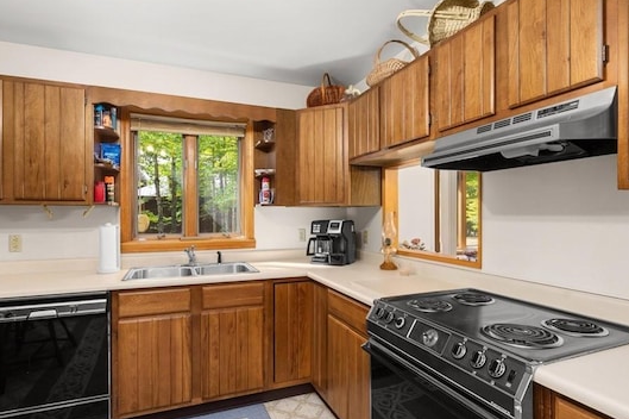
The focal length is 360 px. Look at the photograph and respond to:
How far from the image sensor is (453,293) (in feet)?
6.01

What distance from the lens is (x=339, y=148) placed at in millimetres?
2753

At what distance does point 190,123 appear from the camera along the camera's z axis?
9.91 feet

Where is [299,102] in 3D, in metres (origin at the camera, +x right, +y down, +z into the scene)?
(-0.14, -0.99, 3.34)

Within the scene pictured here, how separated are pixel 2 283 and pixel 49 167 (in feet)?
2.49

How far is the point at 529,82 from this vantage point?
134cm

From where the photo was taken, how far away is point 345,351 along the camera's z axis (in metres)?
2.03

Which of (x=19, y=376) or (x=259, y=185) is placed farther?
(x=259, y=185)

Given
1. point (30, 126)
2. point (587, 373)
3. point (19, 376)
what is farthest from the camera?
point (30, 126)

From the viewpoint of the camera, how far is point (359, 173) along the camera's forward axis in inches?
109

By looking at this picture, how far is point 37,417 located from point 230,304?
1.19 m

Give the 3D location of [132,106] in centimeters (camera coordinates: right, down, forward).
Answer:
(-134, -75, 263)

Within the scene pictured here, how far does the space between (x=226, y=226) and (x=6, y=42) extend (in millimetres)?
2010

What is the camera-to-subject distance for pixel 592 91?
1154mm

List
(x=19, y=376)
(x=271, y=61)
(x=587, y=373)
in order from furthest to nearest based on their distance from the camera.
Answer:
(x=271, y=61) → (x=19, y=376) → (x=587, y=373)

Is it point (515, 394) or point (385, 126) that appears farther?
point (385, 126)

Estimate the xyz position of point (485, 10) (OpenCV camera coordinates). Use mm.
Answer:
(791, -918, 1669)

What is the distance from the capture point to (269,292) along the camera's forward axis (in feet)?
8.19

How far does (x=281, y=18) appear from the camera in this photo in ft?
7.30

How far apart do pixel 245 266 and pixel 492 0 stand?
93.0 inches

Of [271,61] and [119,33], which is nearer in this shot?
[119,33]

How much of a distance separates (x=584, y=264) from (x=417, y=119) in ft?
3.32

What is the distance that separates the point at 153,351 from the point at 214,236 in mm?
1157
